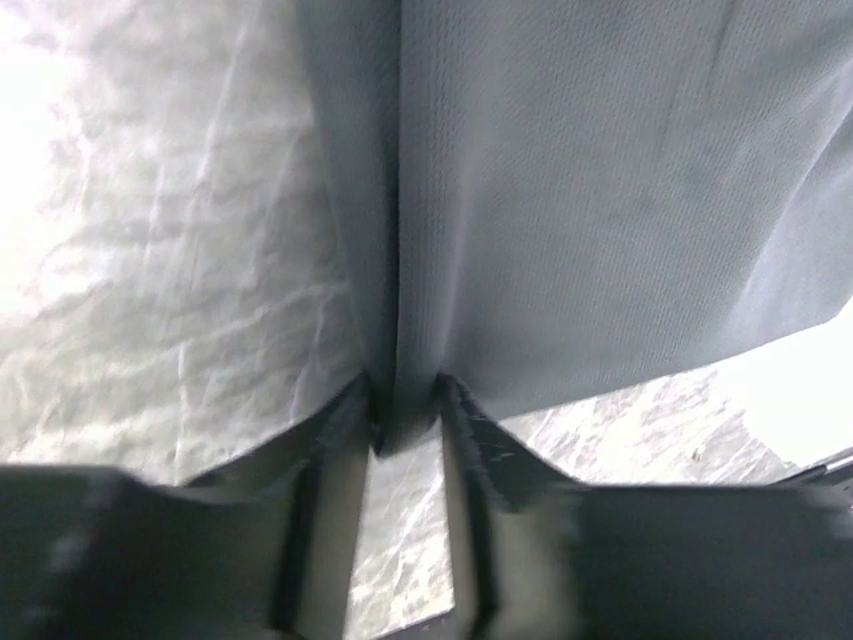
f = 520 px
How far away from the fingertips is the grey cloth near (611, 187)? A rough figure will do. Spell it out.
eight centimetres
